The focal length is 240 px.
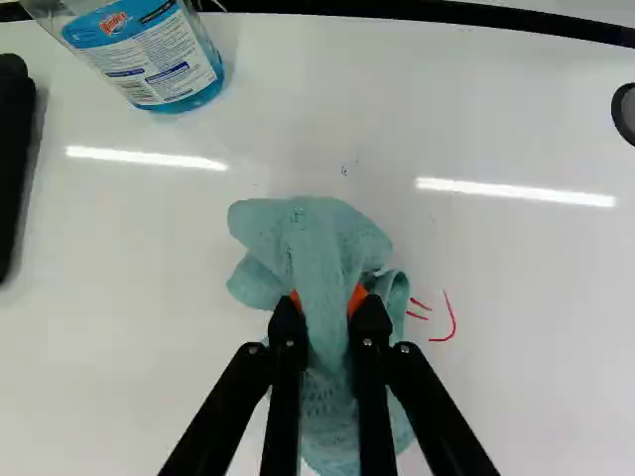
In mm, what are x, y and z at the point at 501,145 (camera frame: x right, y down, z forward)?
(206, -121, 277)

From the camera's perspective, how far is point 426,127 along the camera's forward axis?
0.915ft

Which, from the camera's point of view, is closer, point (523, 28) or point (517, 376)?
point (517, 376)

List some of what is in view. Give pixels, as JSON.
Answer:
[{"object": "towel", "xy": [322, 233]}]

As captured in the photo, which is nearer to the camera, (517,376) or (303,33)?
(517,376)

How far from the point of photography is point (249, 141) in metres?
0.28

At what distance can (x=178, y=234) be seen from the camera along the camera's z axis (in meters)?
0.27

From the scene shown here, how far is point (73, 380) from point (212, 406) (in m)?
0.30

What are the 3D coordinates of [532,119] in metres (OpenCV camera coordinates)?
(0.246, -0.154, 0.278)

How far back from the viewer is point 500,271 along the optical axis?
26.8 centimetres

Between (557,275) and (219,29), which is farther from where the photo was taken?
(219,29)

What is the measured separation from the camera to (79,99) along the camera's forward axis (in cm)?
28.3

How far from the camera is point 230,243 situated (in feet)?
0.89

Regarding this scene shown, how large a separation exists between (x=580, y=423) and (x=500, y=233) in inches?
9.32

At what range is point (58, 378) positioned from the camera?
25.9cm

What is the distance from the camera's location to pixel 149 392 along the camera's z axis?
0.26 metres

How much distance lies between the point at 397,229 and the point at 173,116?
0.30 meters

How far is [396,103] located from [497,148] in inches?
5.13
